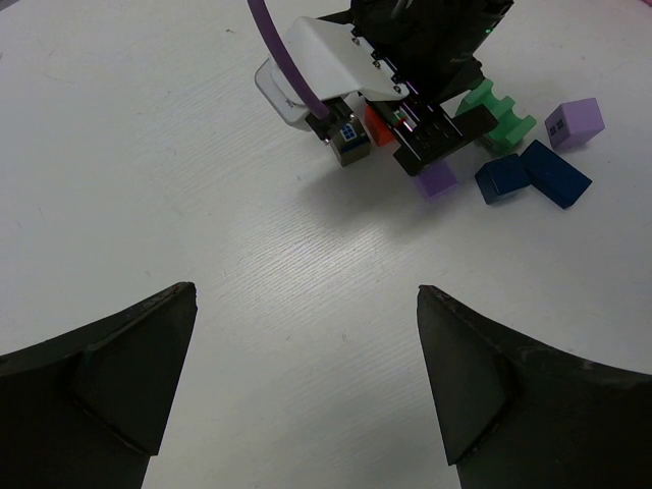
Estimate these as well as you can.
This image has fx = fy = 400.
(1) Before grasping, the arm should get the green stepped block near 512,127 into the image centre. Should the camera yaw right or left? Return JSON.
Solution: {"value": "right"}
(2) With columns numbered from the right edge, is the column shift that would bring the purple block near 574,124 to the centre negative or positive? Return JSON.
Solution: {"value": "positive"}
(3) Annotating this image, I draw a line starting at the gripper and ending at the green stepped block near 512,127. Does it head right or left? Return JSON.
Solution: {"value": "right"}
